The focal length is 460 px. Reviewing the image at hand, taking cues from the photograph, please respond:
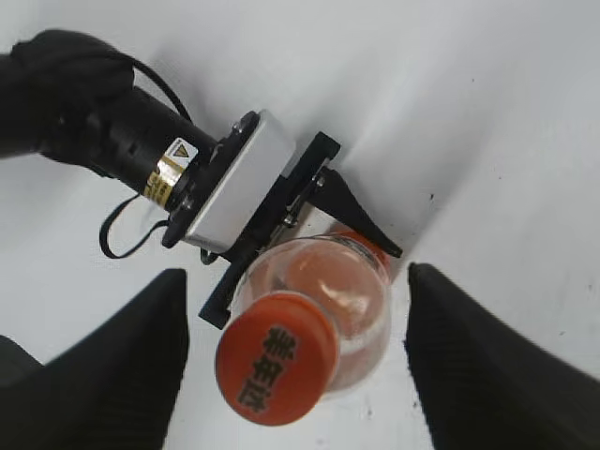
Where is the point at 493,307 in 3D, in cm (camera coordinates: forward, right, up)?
(32.7, 13.5, -7.0)

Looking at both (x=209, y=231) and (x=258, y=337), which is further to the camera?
(x=209, y=231)

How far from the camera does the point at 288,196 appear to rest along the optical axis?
28.8cm

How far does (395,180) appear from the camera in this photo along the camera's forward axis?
0.344 m

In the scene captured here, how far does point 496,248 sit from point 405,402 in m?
0.130

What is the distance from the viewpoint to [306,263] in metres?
0.155

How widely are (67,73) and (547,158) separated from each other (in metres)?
0.311

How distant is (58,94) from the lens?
0.857 feet

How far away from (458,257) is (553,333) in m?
0.079

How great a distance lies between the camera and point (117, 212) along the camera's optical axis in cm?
33.9

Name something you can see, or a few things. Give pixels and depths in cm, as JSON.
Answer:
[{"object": "cap", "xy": [276, 370], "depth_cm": 10.9}]

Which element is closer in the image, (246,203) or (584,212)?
(246,203)

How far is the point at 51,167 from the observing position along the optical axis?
1.321ft

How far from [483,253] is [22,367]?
15.58 inches

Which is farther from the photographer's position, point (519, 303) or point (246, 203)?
point (519, 303)

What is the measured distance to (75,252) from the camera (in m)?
0.398

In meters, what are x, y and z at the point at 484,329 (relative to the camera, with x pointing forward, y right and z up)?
(0.087, 0.034, -0.023)

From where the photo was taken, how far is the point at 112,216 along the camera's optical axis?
13.34 inches
